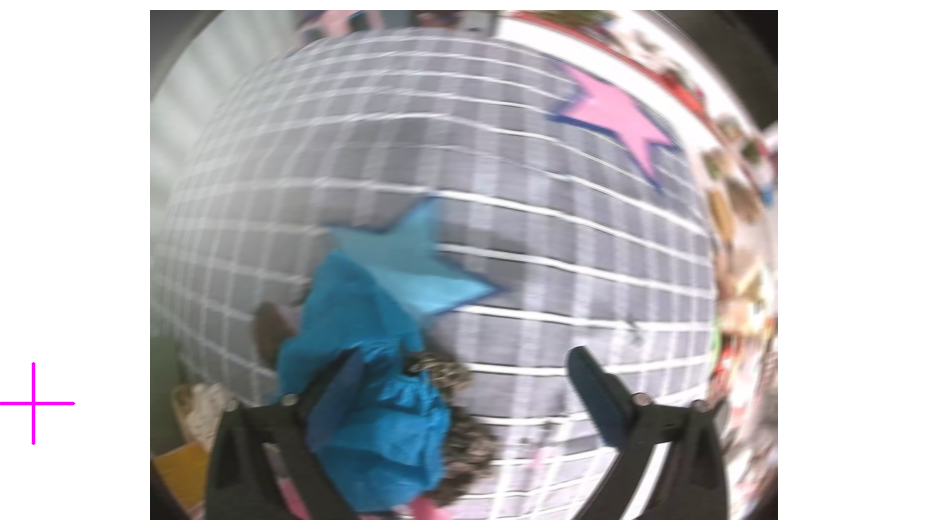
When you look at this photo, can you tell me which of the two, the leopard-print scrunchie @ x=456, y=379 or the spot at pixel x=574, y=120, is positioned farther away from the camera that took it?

The spot at pixel x=574, y=120

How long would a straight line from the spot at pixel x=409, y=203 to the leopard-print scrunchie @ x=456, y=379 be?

Roughly 12.5 cm

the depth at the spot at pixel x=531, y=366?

Roughly 15.6 cm

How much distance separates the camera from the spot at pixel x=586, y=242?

Roughly 17.2 cm

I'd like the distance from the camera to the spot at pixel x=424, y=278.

Roughly 15.9 cm

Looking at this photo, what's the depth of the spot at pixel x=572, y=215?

Roughly 17.4 cm

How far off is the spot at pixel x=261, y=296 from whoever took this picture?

Roughly 14.4 cm

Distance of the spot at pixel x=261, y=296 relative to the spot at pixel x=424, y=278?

Roughly 13.8 cm

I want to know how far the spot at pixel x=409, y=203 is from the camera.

Roughly 16.5 cm

